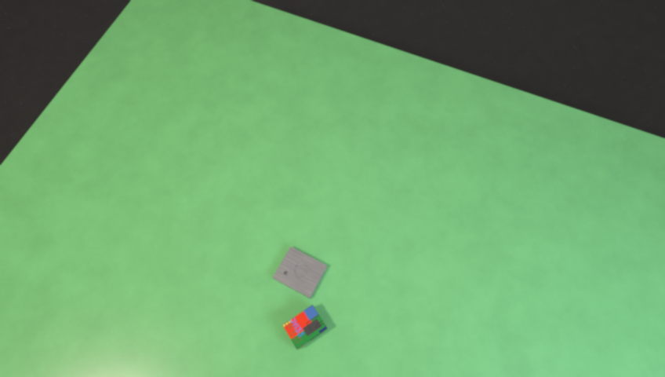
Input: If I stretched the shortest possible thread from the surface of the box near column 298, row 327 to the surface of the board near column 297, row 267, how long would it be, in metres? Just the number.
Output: 0.016
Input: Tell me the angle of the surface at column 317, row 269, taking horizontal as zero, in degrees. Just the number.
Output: 0
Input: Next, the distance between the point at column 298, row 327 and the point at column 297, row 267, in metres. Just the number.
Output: 0.124
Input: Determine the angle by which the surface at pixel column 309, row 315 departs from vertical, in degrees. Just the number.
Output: 90
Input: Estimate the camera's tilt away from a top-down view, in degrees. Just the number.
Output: 23
